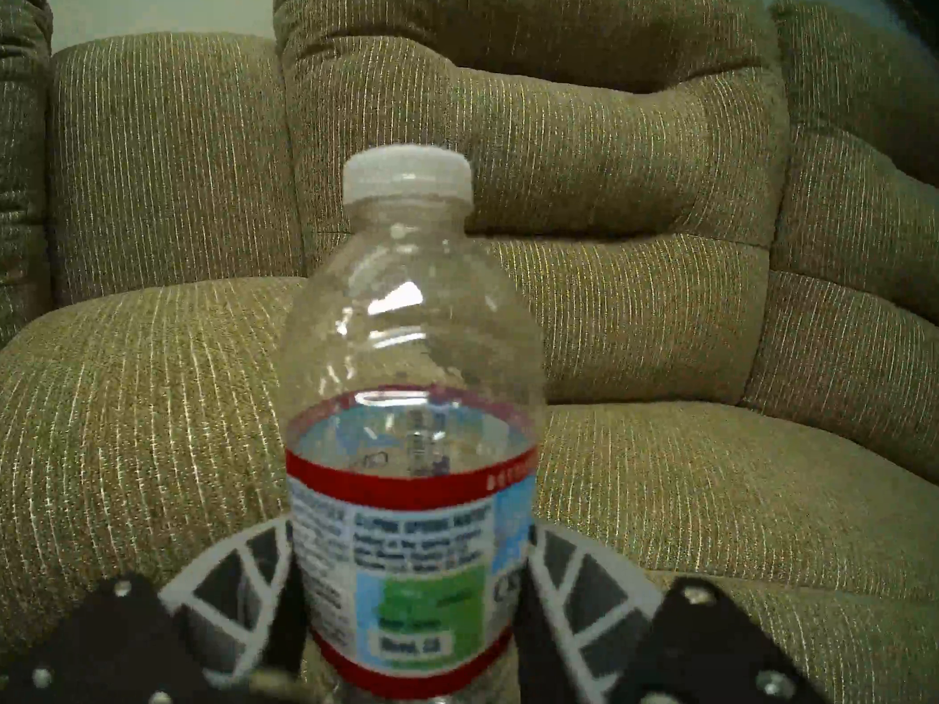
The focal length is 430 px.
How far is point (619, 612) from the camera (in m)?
0.07
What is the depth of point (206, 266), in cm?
50.4
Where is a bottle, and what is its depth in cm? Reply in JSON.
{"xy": [411, 372], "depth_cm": 6.9}
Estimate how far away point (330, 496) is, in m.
0.07
